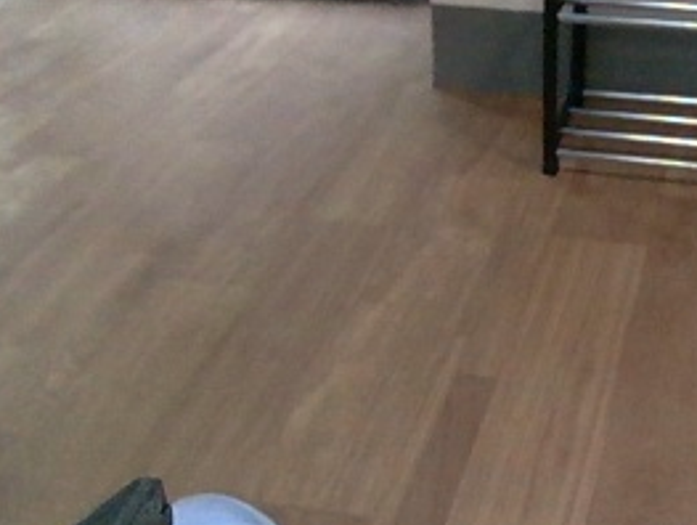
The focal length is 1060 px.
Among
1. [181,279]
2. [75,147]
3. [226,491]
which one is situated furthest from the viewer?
[75,147]

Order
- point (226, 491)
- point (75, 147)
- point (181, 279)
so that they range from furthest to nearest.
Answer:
point (75, 147), point (181, 279), point (226, 491)

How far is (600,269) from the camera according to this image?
41.62 inches

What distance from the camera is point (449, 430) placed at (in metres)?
0.866

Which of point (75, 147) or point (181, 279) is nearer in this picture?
point (181, 279)

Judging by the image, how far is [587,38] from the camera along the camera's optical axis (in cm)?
137.3

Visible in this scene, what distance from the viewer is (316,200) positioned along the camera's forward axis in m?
1.232

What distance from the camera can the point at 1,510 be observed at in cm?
84.8

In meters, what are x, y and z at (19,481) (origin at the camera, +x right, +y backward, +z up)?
(-0.253, -0.874, -0.172)

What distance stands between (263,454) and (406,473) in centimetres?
11.9

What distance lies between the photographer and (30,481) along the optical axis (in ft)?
2.863

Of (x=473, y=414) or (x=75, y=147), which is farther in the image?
(x=75, y=147)

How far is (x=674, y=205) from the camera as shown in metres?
1.162

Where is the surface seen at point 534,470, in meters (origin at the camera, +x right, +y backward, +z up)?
(0.146, -0.816, -0.164)

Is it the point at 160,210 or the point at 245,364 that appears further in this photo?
the point at 160,210

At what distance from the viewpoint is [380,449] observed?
85.7 centimetres

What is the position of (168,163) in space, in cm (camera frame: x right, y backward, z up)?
(-21.4, -134.0, 12.1)

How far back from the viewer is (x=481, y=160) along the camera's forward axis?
1.295m

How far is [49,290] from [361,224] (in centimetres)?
32.4

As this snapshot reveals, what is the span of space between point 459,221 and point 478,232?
34mm

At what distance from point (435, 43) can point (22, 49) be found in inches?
27.00

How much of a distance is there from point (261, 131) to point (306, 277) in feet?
1.205

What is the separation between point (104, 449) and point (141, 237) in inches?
13.59
